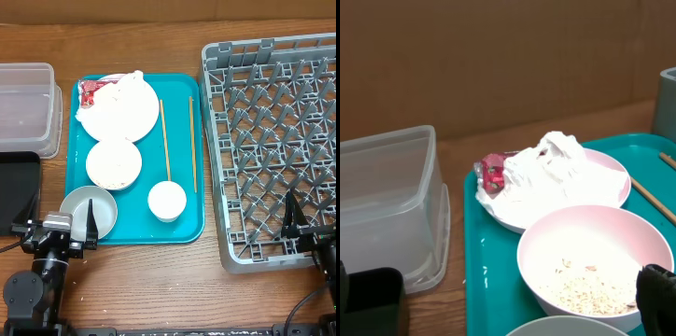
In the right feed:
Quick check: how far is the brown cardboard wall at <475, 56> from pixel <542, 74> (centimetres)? Roughly 13.0 cm in a straight line.
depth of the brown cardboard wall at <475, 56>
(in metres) Depth: 0.547 m.
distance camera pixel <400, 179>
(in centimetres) I'd say 42.4 cm.
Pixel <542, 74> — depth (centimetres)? Somewhere near 57.8 cm.
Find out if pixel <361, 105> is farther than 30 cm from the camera yes
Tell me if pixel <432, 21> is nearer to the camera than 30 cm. no
